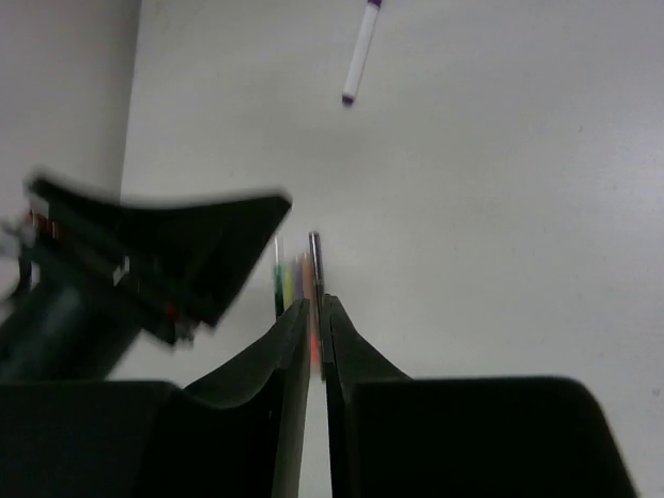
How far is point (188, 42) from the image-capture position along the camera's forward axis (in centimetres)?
57.1

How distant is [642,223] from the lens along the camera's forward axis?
0.877 ft

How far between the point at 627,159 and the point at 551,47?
10.1 centimetres

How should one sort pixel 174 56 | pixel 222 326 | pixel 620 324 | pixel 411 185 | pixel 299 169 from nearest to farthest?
pixel 620 324 → pixel 411 185 → pixel 299 169 → pixel 222 326 → pixel 174 56

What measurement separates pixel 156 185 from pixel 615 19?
533 mm

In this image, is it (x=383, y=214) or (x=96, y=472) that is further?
(x=383, y=214)

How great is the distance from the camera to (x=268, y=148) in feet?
1.52

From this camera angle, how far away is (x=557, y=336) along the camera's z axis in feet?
0.95

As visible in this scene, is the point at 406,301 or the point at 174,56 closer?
the point at 406,301

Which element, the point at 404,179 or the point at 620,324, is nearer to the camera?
the point at 620,324

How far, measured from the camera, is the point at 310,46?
17.44 inches

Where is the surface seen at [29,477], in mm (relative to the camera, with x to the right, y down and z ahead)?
(-22, 16, 30)

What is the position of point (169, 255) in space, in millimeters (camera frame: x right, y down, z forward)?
(-78, 3, 203)

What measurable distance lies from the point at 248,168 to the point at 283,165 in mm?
53

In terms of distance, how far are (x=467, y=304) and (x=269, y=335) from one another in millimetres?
248

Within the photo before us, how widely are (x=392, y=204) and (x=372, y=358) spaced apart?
291 millimetres

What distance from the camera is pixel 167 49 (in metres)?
0.60

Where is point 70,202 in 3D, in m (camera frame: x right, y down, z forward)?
(-0.114, -0.020, 0.182)

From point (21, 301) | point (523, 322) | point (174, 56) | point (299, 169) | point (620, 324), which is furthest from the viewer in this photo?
point (174, 56)

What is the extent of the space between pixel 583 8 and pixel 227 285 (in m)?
0.31

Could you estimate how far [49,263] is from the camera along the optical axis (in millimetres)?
179

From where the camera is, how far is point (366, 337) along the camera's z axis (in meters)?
0.10

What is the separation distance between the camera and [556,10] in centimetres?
30.8
